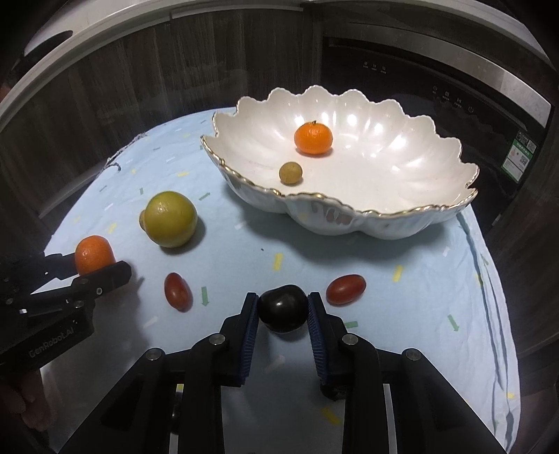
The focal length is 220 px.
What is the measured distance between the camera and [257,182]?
205 mm

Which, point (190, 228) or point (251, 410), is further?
point (190, 228)

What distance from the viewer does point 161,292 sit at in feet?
0.48

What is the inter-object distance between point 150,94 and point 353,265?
0.57 m

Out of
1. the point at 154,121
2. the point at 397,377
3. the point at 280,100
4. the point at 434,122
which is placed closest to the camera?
the point at 397,377

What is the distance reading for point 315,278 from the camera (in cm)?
15.4

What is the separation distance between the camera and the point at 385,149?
0.25 m

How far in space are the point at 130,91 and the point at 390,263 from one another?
60.8cm

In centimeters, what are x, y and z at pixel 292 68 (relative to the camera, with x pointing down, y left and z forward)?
(-50.9, -3.5, 48.4)

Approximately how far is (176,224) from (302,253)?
3.93 inches

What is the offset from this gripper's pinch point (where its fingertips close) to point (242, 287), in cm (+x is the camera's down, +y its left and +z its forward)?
(-0.3, 2.8, 2.2)

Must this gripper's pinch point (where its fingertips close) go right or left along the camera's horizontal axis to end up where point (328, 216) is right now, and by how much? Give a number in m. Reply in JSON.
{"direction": "right", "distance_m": 0.025}

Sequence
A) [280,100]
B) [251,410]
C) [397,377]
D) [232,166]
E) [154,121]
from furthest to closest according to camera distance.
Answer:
1. [154,121]
2. [280,100]
3. [232,166]
4. [251,410]
5. [397,377]

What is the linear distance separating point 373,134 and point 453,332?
10.43 inches

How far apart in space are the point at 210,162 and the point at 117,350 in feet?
0.77

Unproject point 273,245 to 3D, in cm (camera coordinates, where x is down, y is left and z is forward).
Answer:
(0.3, 0.6, 17.4)

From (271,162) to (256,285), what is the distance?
14.8 centimetres

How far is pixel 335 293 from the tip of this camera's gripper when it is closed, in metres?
0.04

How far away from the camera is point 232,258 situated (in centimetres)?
16.6

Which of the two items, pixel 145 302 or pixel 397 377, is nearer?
pixel 397 377

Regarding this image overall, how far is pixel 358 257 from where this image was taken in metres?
0.16

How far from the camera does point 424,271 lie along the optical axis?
148 millimetres

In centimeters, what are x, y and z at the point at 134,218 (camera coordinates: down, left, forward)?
(-2.5, 16.2, 19.9)

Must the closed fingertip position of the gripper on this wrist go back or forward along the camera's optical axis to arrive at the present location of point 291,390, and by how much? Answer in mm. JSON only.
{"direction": "back", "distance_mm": 23}

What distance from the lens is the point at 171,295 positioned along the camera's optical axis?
135mm

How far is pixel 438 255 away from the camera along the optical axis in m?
0.16
